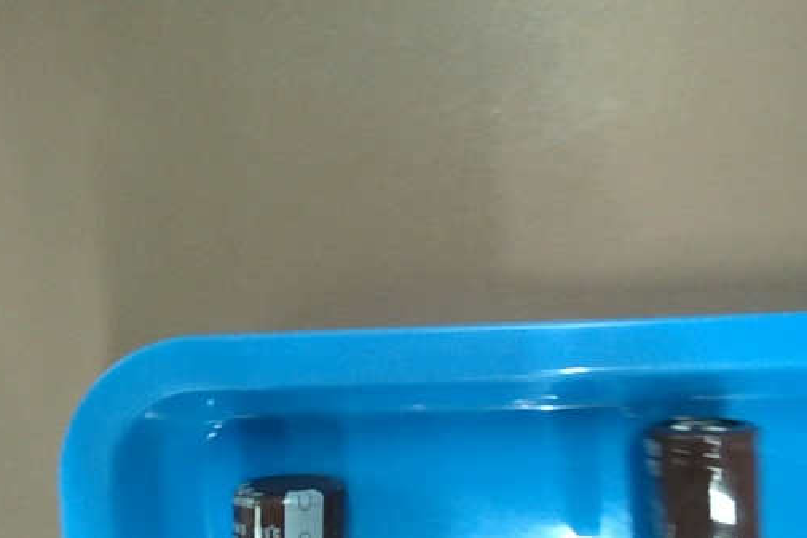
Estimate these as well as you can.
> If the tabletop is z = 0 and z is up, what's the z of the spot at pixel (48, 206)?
0.000 m
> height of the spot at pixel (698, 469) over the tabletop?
0.027 m
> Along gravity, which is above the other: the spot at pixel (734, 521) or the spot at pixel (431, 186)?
The spot at pixel (734, 521)
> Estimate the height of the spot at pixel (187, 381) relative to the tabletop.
0.032 m
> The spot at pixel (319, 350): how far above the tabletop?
0.032 m
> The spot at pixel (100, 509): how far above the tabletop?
0.030 m
